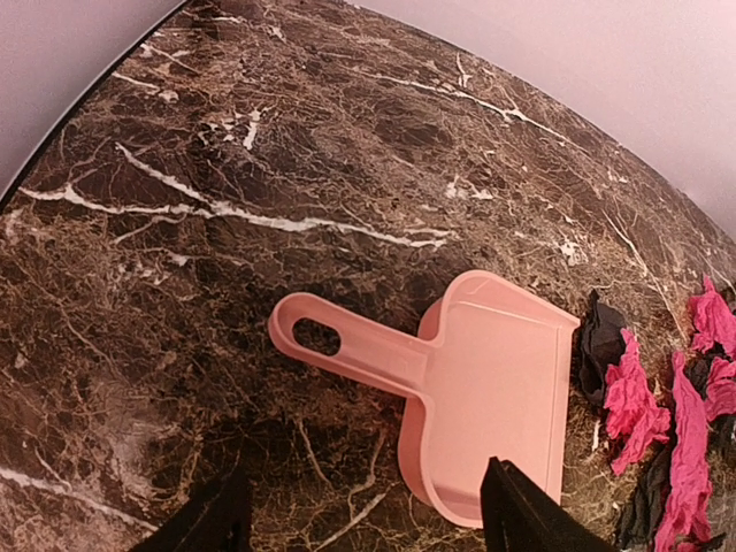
Operator: What is the position of the pink scrap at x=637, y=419 in centimetres, measured from the camera along the axes x forward, y left, z up?
Robot: (22.0, -19.9, -10.1)
Operator: Please report the offset of the dustpan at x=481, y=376 from the fingertips as a signed x, y, z triple in centimetres along the camera axes x forward, y left, z up.
Robot: (12.8, -7.0, -0.4)
